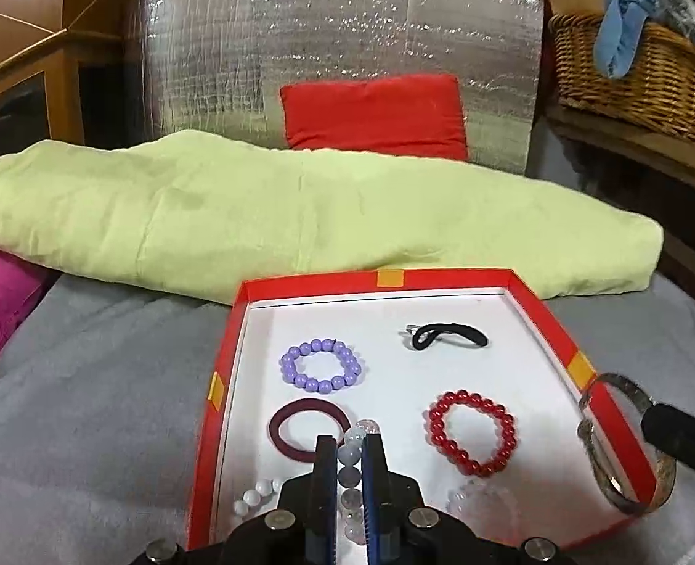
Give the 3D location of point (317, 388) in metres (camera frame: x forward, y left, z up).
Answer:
(0.251, 0.021, -0.072)

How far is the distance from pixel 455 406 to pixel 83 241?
0.355 m

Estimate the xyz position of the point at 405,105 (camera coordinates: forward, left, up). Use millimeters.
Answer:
(783, -128, 402)

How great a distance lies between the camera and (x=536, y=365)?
277 mm

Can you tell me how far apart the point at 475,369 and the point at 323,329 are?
0.421 ft

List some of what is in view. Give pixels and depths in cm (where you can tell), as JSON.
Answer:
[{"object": "bed", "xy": [66, 419], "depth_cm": 21.9}, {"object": "hair tie", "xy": [457, 329]}, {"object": "folded blanket", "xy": [282, 221], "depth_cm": 34.9}, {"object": "ring", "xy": [310, 428]}, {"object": "tray", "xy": [547, 320], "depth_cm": 29.4}]

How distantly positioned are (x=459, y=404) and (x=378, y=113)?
2.339ft

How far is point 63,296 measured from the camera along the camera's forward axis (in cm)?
34.3

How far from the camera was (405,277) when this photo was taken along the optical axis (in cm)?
35.4

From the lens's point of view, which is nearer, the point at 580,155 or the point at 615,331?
the point at 615,331

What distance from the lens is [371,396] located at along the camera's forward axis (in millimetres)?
248

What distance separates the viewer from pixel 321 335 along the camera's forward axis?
1.013ft

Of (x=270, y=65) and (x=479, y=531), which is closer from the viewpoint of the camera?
(x=479, y=531)

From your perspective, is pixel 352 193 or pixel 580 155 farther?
pixel 580 155

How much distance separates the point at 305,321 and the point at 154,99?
812 millimetres

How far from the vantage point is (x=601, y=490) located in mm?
173

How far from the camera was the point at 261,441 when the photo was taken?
0.214m

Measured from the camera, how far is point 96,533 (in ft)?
0.482
